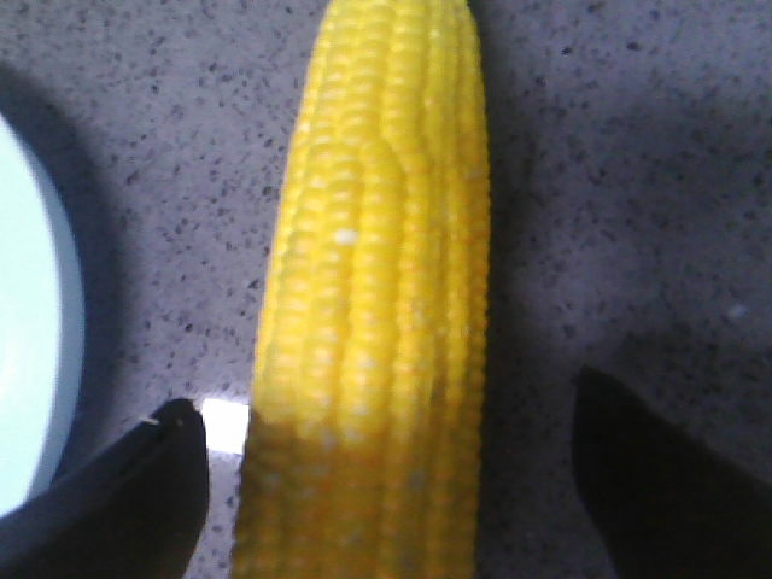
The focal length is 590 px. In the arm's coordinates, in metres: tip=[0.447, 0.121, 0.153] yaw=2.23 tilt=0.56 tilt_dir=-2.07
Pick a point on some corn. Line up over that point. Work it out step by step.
Corn: pixel (360, 469)
Going straight down, the gripper lands at: (397, 438)
Error right in the image ≈ -0.004 m
Error up in the image ≈ -0.003 m
Image right, in the arm's axes = (cos(yaw), sin(yaw)) = (cos(2.23), sin(2.23)) = (-0.612, 0.790)
Image up, in the arm's axes = (-sin(yaw), cos(yaw)) = (-0.790, -0.612)
Move = error right · image right + error up · image up = -0.004 · (-0.612, 0.790) + (-0.003) · (-0.790, -0.612) = (0.005, -0.001) m
Target = tip + move = (0.447, 0.121) + (0.005, -0.001) = (0.452, 0.120) m
Length of the move = √(0.005² + (-0.001)²) = 0.005 m
Lined up before moving (within 0.02 m)? 0.005 < 0.02, so yes
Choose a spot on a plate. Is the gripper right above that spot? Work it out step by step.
Plate: pixel (41, 290)
Going straight down, the gripper lands at: (397, 438)
Error right in the image ≈ -0.102 m
Error up in the image ≈ 0.036 m
Image right, in the arm's axes = (cos(yaw), sin(yaw)) = (cos(2.23), sin(2.23)) = (-0.612, 0.790)
Image up, in the arm's axes = (-sin(yaw), cos(yaw)) = (-0.790, -0.612)
Move = error right · image right + error up · image up = -0.102 · (-0.612, 0.790) + 0.036 · (-0.790, -0.612) = (0.034, -0.103) m
Target = tip + move = (0.447, 0.121) + (0.034, -0.103) = (0.481, 0.018) m
Length of the move = √(0.034² + (-0.103)²) = 0.108 m
Lined up (within 0.02 m)? 0.108 ≥ 0.02, so no
